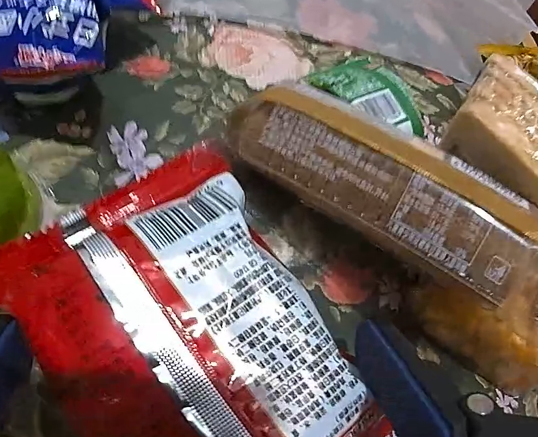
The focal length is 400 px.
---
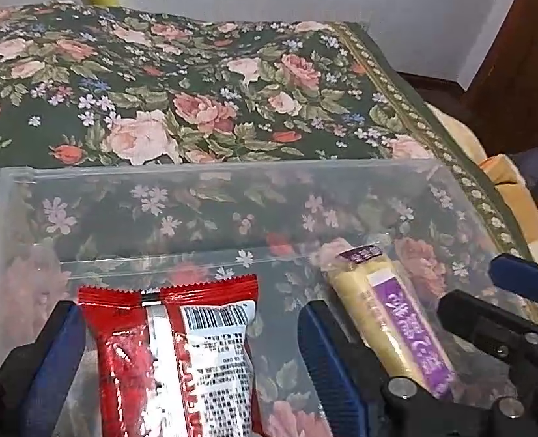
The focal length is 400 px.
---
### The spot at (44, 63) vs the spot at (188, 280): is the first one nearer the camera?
No.

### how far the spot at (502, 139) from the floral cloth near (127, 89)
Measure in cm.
211.0 cm.

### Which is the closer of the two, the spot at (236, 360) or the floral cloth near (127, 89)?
The spot at (236, 360).

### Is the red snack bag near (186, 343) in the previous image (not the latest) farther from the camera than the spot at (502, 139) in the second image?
No.

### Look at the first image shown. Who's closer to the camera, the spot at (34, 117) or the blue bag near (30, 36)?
The blue bag near (30, 36).

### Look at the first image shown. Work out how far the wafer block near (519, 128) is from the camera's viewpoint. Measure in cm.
11.8 cm.

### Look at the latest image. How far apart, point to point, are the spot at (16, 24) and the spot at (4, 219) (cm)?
39.2 cm.

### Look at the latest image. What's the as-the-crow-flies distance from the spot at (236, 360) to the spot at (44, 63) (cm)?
30.4 cm.

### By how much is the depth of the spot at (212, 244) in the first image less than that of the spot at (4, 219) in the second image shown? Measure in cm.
2.2 cm.

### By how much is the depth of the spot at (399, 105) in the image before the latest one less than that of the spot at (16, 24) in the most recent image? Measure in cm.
21.0 cm.

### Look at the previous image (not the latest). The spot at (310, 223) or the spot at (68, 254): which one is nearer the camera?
The spot at (68, 254).

